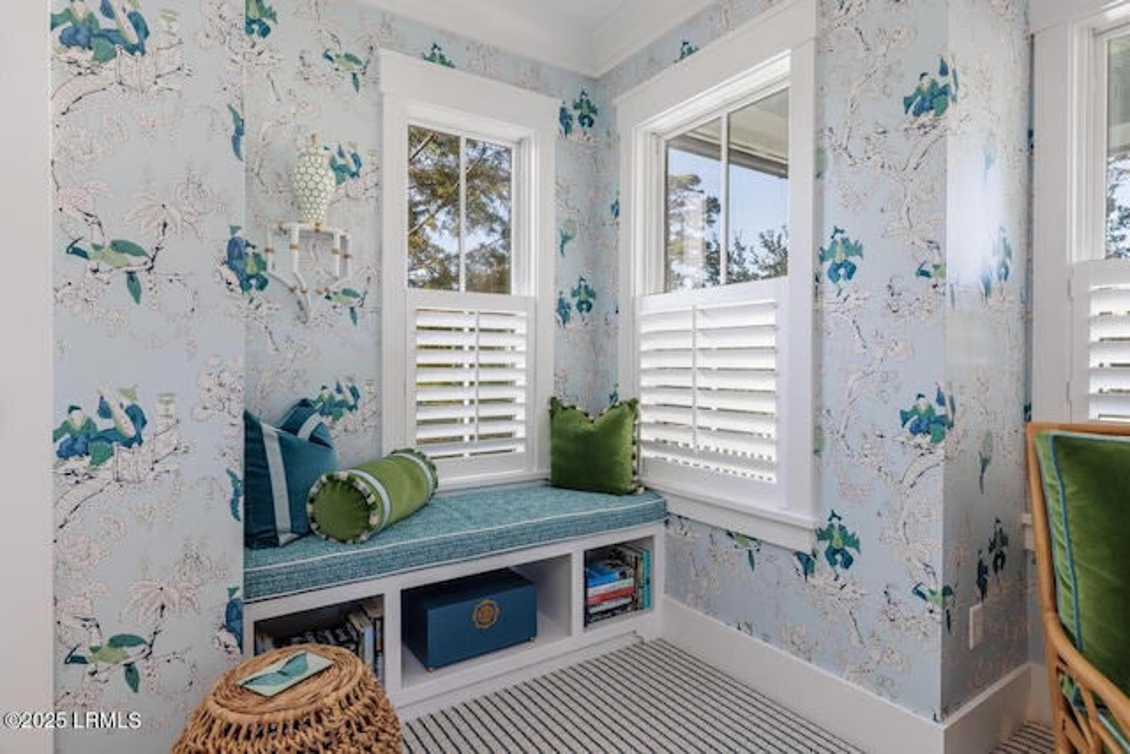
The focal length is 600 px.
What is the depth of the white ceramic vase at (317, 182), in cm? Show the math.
Edge pixels: (314, 134), (314, 229)
Real size ≈ 34.3 cm
Size in pixels = 229 − 134 = 95 px
Depth = focal length × real size / size in pixels = 600 × 34.3 / 95 = 216.6 cm
